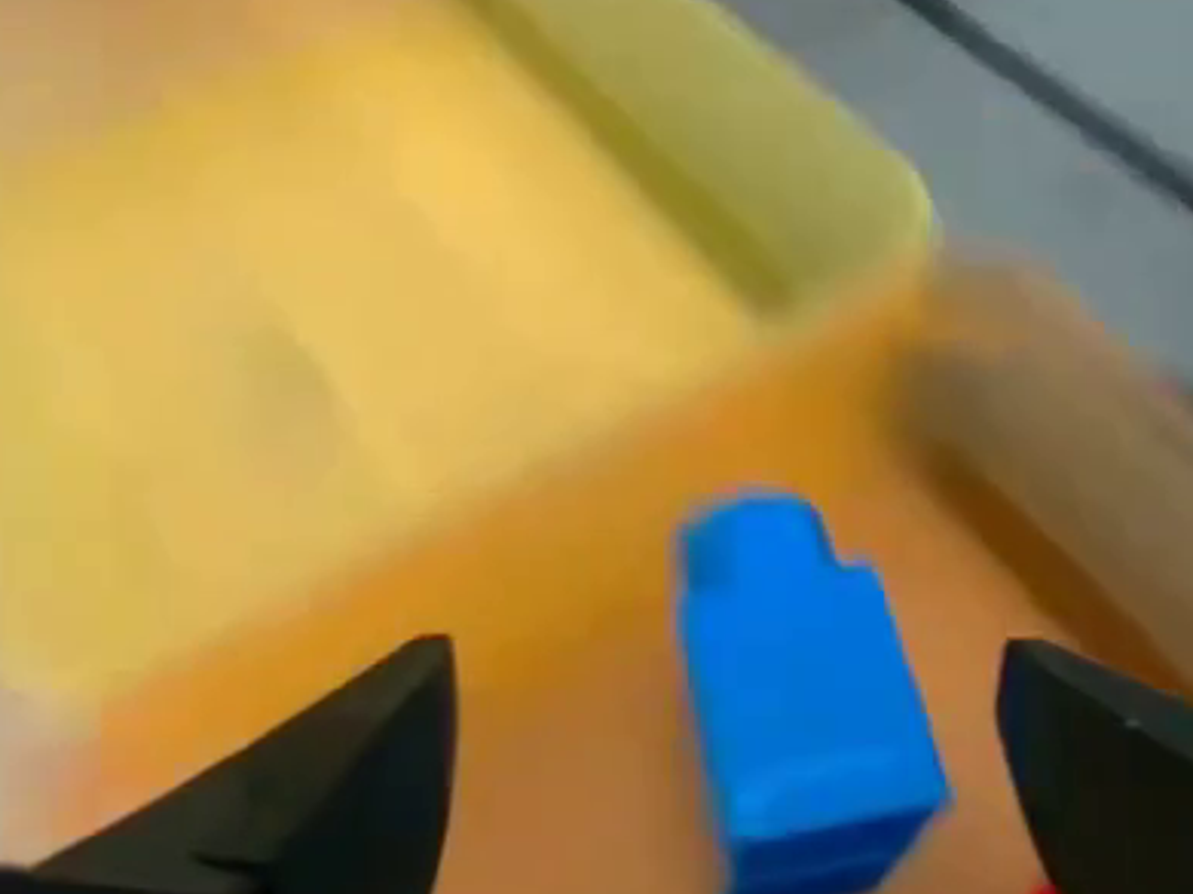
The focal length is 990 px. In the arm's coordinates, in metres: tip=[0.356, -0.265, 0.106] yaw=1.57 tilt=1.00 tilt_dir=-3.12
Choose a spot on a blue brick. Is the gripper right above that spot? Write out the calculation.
Blue brick: at (802, 699)
Spot straight below the gripper: (733, 782)
Offset right in the image ≈ 0.011 m
Offset up in the image ≈ 0.011 m
Image right, in the arm's axes = (cos(yaw), sin(yaw)) = (cos(1.57), sin(1.57)) = (0.001, 1.000)
Image up, in the arm's axes = (-sin(yaw), cos(yaw)) = (-1.000, 0.001)
Move = offset right · image right + offset up · image up = 0.011 · (0.001, 1.000) + 0.011 · (-1.000, 0.001) = (-0.011, 0.011) m
Goal = tip + move = (0.356, -0.265) + (-0.011, 0.011) = (0.345, -0.254) m
Distance to move = √((-0.011)² + 0.011²) = 0.016 m
Lined up (within 0.02 m)? 0.016 < 0.02, so yes
